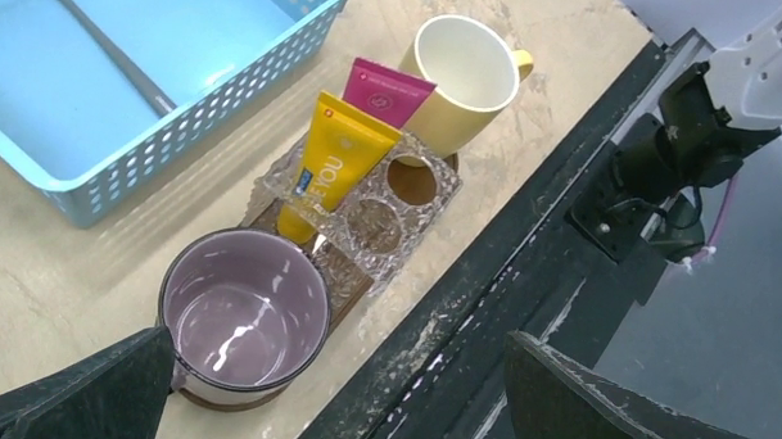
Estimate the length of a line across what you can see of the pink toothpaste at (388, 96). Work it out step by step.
Actual size ≈ 4.1 cm
Edge pixels: (348, 82), (417, 106)
Size in the image = √((417 − 348)² + (106 − 82)²) = 73 px
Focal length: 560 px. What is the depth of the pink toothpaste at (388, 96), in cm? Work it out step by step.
Depth = focal length × actual size ÷ size in the image = 560 × 4.1 ÷ 73 = 31.5 cm
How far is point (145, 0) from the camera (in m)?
0.467
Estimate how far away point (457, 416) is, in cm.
42.5
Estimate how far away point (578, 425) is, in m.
0.097
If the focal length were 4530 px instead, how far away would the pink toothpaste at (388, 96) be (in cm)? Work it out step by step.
Depth = focal length × actual size ÷ size in the image = 4530 × 4.1 ÷ 73 = 254.4 cm
